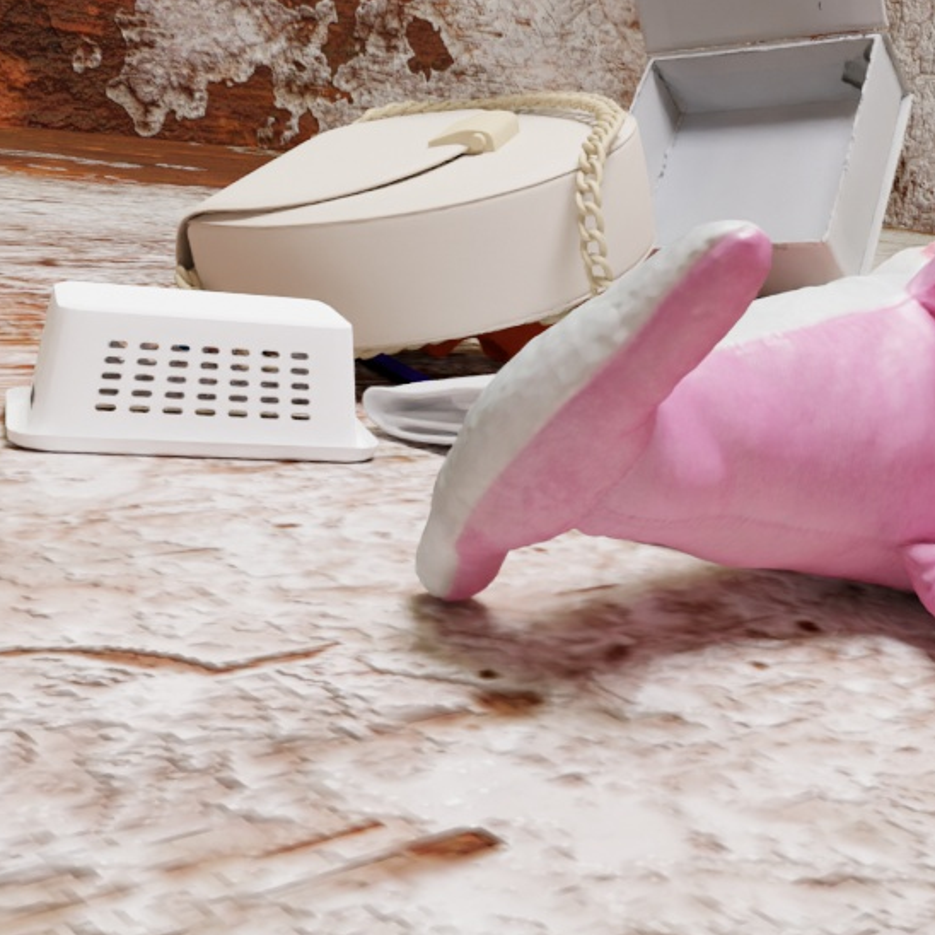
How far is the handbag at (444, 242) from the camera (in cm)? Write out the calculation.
Edge pixels: (174, 251), (651, 208)
Actual size ≈ 23.5 cm
Size in the image = √((651 - 174)² + (251 - 208)²) = 479 px
Focal length ≈ 1570 px
Depth = focal length × actual size / size in the image = 1570 × 23.5 / 479 = 77.0 cm
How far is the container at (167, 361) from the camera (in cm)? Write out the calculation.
Edge pixels: (4, 424), (376, 438)
Actual size ≈ 14.0 cm
Size in the image = √((376 - 4)² + (438 - 424)²) = 372 px
Depth = focal length × actual size / size in the image = 1570 × 14.0 / 372 = 59.1 cm
